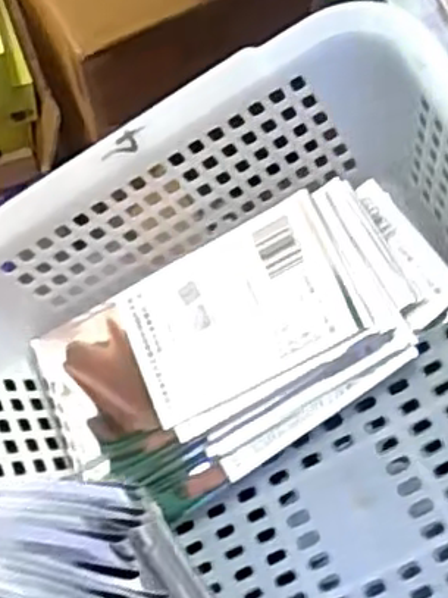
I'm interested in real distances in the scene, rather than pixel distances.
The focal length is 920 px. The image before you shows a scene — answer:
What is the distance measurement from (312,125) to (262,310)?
8.7cm

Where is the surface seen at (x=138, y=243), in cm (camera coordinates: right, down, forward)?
(-4.1, -2.7, 43.9)

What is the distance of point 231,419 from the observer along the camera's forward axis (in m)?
0.424

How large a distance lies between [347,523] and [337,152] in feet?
0.564

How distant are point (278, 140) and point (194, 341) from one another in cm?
10.0

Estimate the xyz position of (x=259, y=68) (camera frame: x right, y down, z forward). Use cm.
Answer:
(1.5, -9.6, 37.7)

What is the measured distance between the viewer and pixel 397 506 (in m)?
0.423

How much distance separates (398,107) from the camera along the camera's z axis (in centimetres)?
42.2

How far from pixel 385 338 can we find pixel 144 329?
0.365ft

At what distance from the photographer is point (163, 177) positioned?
0.407 meters

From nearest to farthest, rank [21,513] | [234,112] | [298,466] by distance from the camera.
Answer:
[21,513]
[234,112]
[298,466]

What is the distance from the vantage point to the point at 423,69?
35.5cm

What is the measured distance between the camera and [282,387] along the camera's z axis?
0.411m

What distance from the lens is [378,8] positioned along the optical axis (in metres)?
0.363

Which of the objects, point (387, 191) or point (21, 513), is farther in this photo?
point (387, 191)

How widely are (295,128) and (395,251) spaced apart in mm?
76

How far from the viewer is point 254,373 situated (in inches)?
16.19

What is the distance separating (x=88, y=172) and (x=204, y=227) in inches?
2.82

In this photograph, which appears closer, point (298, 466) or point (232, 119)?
point (232, 119)

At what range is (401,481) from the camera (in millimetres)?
424

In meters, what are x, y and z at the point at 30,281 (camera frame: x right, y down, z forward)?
(-0.092, -0.009, 0.432)

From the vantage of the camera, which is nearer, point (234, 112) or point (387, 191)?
point (234, 112)

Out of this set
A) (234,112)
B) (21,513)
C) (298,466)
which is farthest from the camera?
(298,466)
